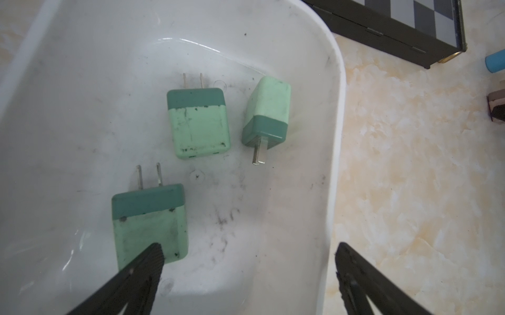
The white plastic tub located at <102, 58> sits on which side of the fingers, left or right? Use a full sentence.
Measured against the claw, the white plastic tub located at <102, 58> lies left.

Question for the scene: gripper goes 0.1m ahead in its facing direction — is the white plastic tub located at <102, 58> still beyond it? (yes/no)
No.

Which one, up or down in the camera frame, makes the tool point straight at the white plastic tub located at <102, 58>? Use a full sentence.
Judging by the wrist camera, the tool tip reaches alignment with the white plastic tub located at <102, 58> by moving up.

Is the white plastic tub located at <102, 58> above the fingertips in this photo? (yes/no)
Yes.

